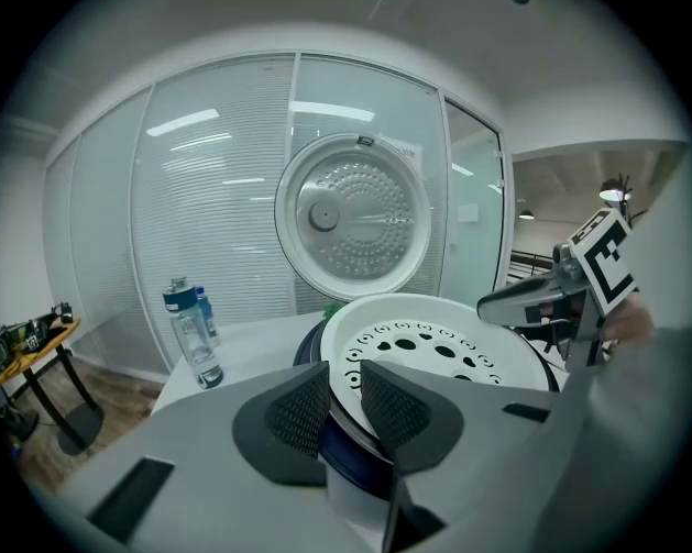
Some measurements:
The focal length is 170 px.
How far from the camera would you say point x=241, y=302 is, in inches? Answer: 33.9 inches
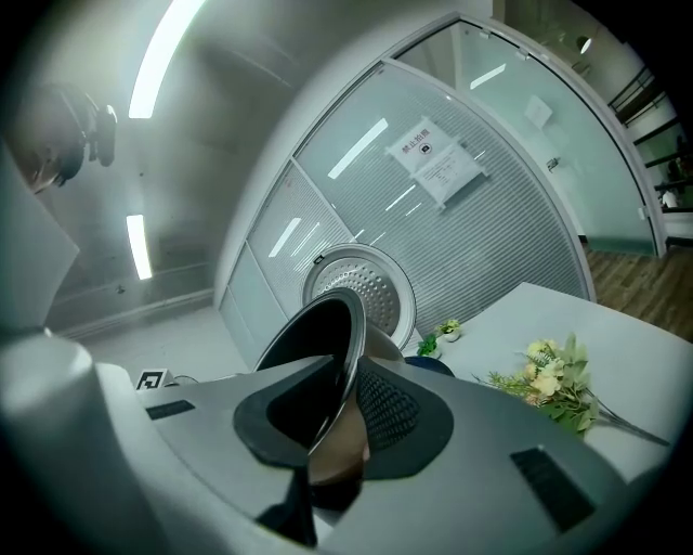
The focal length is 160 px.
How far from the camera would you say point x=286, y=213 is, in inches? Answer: 52.1 inches
